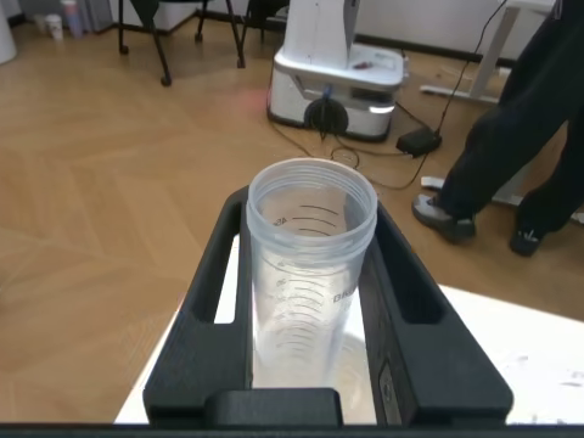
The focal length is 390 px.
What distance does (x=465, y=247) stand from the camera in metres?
1.394

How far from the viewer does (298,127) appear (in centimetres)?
187.1

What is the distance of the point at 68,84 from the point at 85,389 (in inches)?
66.68

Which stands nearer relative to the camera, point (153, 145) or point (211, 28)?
point (153, 145)

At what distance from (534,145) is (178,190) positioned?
3.795 feet

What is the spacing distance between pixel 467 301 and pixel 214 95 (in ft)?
6.369

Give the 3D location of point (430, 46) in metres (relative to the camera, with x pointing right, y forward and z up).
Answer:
(0.994, 2.885, 1.245)

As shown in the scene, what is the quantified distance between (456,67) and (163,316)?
257.0 centimetres

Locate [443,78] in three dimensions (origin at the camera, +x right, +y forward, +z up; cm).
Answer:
(96.3, 255.6, 89.8)

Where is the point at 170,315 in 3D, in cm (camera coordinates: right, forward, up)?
(-33.2, 105.5, -26.4)

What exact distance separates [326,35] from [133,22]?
171.7cm

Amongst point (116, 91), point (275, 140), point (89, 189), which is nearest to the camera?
point (89, 189)

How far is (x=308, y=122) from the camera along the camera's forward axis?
1.817 meters

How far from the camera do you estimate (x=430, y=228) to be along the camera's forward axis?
144.8cm

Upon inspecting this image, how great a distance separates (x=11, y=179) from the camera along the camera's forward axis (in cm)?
140.5

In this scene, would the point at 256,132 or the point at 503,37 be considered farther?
the point at 503,37

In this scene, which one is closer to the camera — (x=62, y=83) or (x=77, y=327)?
(x=77, y=327)

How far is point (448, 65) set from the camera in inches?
107.96

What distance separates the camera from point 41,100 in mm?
1830

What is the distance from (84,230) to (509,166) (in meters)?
1.338

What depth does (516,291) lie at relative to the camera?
1273 millimetres

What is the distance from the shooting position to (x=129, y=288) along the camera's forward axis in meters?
1.100

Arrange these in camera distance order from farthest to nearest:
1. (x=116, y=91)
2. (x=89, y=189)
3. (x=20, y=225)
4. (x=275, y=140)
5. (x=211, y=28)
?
(x=211, y=28) → (x=116, y=91) → (x=275, y=140) → (x=89, y=189) → (x=20, y=225)
